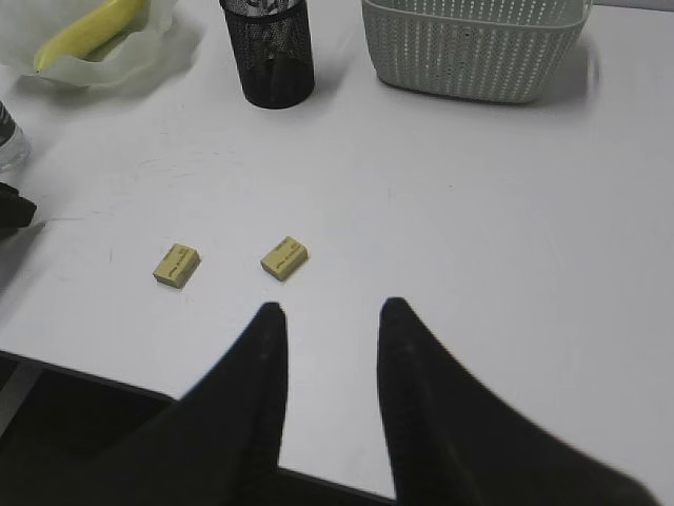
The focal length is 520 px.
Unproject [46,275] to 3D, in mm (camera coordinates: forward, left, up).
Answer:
(406, 228, -33)

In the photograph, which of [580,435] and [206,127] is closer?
[580,435]

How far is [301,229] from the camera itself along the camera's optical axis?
1.377ft

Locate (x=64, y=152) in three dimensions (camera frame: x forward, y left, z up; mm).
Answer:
(491, 259, 76)

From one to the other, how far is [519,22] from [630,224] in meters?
0.267

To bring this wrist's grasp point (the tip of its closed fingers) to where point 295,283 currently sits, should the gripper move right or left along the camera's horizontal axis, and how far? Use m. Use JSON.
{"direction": "left", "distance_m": 0.032}

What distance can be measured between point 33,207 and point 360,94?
1.024ft

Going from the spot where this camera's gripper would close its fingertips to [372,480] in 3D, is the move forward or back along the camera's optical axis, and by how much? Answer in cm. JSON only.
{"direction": "forward", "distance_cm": 18.2}

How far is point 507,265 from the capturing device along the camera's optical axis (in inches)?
15.31

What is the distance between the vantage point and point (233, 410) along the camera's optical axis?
0.248ft

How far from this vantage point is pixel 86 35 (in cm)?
54.8

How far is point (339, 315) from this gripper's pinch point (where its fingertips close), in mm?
251

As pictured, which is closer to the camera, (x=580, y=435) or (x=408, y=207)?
(x=580, y=435)

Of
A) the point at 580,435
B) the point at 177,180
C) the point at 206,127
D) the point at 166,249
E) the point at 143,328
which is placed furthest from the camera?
the point at 206,127

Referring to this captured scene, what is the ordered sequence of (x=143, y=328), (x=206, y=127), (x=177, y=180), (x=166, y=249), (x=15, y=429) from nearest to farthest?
(x=143, y=328) → (x=166, y=249) → (x=177, y=180) → (x=206, y=127) → (x=15, y=429)

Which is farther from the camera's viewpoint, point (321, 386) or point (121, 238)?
point (121, 238)

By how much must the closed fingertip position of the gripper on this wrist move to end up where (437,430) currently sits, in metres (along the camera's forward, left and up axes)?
(-0.050, -0.015, -0.001)

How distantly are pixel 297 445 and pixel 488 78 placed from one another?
35.3cm

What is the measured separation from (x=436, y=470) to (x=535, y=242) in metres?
0.360

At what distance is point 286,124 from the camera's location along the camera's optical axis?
0.499 m

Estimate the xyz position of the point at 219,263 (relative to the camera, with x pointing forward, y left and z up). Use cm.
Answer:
(40.4, 9.3, -2.3)

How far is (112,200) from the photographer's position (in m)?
0.450

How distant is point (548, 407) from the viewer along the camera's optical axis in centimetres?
32.4

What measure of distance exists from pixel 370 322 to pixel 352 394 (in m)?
0.054

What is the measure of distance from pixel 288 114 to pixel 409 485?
453 mm

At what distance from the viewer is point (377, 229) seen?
41.6 cm

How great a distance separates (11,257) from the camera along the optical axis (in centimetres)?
41.8
